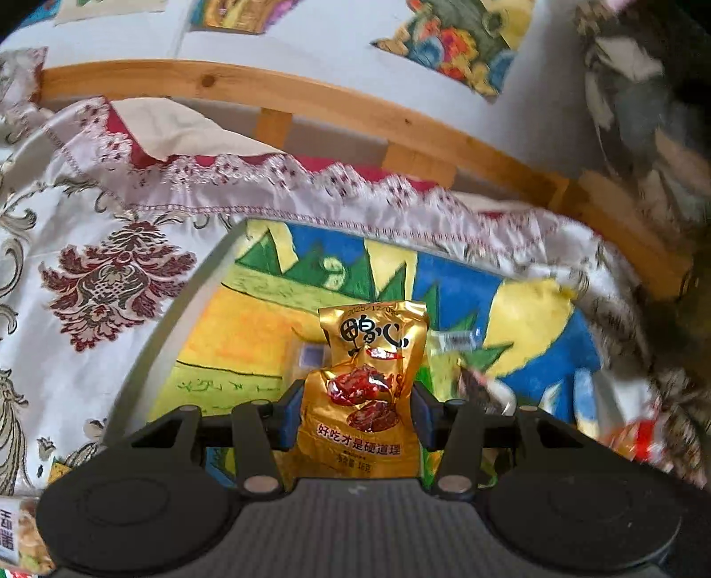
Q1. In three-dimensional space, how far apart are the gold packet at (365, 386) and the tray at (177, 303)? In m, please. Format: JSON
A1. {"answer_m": 0.148}

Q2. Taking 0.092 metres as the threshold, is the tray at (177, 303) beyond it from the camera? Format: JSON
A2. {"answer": true}

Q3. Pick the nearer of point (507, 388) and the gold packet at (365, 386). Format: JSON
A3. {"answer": "gold packet at (365, 386)"}

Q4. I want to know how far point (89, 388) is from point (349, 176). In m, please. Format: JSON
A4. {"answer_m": 0.327}

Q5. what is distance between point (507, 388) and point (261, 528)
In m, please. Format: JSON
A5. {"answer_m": 0.245}

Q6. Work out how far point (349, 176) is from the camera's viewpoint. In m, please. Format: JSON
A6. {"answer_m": 0.355}

